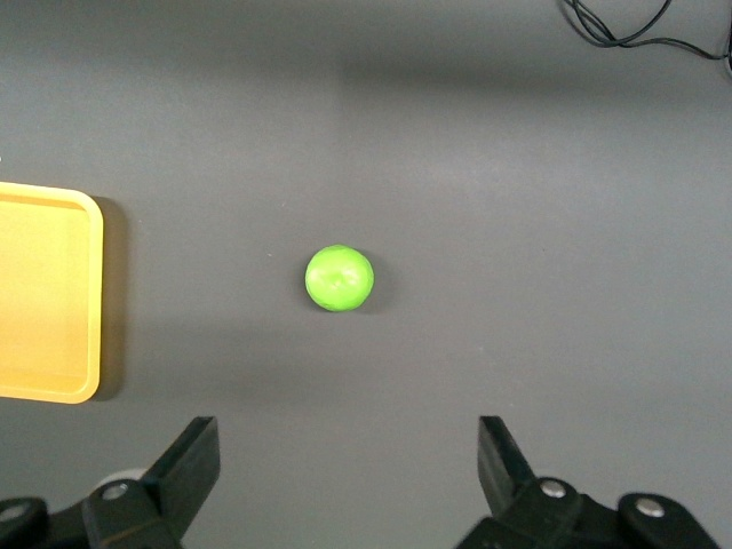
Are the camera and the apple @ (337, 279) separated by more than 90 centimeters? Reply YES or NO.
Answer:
NO
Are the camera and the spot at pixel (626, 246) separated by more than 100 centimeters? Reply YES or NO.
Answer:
NO
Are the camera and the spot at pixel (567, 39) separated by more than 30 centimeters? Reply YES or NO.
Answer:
YES
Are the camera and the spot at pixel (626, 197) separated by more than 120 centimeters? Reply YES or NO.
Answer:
NO
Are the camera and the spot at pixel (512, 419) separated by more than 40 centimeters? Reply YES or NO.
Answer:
YES
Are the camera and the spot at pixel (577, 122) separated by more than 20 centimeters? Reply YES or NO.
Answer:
YES
